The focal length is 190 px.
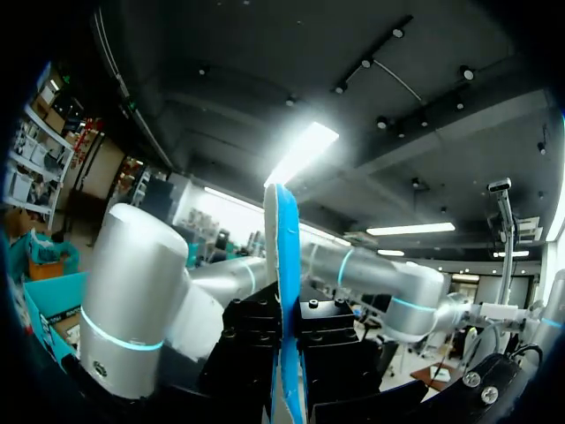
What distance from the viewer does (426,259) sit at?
14.516 ft

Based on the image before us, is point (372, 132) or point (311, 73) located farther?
point (372, 132)

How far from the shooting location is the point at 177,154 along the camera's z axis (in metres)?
3.483

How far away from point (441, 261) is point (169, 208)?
20.273 ft

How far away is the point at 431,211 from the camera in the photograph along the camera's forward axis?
113.32 inches

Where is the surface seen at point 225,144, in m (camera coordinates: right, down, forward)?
(-1.153, -1.341, 3.119)

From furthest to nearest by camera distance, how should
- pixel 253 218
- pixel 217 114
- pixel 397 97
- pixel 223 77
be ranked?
pixel 253 218 > pixel 217 114 > pixel 223 77 > pixel 397 97

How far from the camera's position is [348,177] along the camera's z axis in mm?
2677

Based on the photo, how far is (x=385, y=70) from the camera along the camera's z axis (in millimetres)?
1136

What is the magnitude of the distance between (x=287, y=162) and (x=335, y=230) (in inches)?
117.93

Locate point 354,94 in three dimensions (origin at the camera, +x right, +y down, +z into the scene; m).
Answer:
(0.696, -1.287, 1.569)

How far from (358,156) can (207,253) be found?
3507 mm

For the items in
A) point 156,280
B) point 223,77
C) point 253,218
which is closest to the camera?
point 156,280

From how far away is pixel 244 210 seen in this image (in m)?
4.614

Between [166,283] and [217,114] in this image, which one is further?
[217,114]

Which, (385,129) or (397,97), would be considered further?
(385,129)

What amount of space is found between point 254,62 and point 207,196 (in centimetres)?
354.6

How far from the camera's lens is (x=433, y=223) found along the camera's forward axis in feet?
9.605

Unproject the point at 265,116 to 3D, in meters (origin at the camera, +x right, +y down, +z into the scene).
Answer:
(-0.314, -1.385, 2.281)

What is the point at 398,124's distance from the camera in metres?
1.677

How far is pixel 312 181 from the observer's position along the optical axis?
343.9 cm

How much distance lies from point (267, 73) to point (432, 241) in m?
5.000

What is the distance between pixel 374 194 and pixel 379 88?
2074mm
